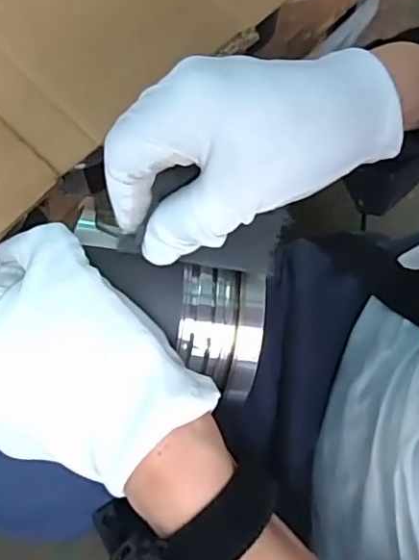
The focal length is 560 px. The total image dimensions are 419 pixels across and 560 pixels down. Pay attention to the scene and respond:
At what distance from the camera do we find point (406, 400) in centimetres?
31.4

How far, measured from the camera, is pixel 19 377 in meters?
0.233

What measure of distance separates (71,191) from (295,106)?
13.41 inches

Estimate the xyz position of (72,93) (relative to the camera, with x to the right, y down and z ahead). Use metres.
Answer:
(-0.115, -0.158, 0.444)

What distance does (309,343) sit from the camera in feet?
1.260

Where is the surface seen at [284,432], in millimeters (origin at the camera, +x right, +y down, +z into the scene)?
(45, 88, 358)

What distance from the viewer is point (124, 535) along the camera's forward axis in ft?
0.889

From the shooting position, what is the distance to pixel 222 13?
477 mm

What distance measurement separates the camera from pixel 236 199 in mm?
242

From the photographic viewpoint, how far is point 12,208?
41.2 centimetres

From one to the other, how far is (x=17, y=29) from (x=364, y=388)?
0.401m

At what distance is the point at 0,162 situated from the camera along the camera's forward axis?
1.372 ft

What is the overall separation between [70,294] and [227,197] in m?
0.078

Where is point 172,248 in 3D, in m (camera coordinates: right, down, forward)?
(-0.018, -0.017, 0.264)

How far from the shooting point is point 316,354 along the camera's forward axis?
0.379m
